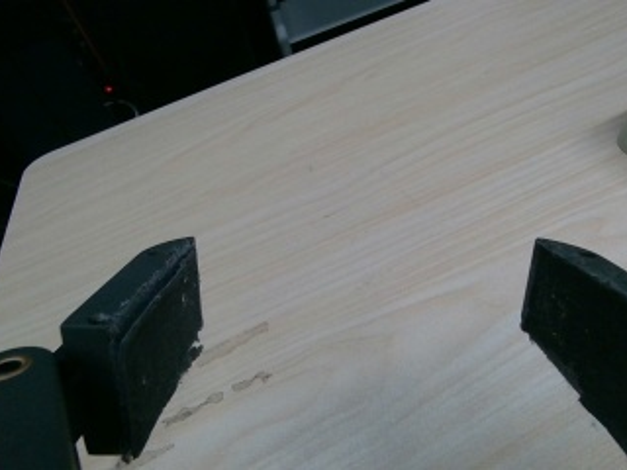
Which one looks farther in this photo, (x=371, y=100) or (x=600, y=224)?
(x=371, y=100)

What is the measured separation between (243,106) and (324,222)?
7.30 inches

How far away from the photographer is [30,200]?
1.221 feet

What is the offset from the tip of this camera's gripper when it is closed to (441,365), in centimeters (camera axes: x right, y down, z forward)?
(4.2, 4.8, 6.8)

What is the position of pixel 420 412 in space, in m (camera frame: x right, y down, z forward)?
(0.043, 0.072, 0.170)

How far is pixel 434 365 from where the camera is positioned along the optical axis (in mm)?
182

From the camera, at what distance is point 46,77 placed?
3.920 ft

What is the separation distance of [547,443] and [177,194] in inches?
10.80

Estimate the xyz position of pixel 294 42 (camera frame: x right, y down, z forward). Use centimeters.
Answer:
(-5.6, -59.5, 130.9)

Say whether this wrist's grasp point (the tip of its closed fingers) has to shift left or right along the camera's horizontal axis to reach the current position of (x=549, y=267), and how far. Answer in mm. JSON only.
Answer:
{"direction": "right", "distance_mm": 38}

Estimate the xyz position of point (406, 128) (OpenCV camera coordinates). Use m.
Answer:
(0.067, -0.077, 0.305)

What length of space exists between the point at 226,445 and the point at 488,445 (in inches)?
4.19

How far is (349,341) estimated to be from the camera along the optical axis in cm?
20.0

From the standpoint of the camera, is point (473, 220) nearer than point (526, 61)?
Yes

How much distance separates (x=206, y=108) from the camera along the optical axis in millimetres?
409

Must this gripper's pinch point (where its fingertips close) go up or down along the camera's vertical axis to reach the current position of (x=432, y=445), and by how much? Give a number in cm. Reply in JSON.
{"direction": "down", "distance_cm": 7.3}

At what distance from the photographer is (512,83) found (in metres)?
0.31

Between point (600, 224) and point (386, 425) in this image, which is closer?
point (386, 425)

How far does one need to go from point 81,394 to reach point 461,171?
240 millimetres

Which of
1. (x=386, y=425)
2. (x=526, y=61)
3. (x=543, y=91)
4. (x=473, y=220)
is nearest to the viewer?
(x=386, y=425)

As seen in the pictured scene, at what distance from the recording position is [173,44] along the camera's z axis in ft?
4.15

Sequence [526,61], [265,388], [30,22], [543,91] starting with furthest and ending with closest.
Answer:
[30,22] → [526,61] → [543,91] → [265,388]

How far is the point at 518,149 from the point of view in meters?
0.26

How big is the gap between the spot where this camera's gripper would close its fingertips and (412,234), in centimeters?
13.0

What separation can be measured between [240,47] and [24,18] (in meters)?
0.56

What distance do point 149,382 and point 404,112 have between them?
288mm

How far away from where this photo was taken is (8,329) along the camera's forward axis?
26.5cm
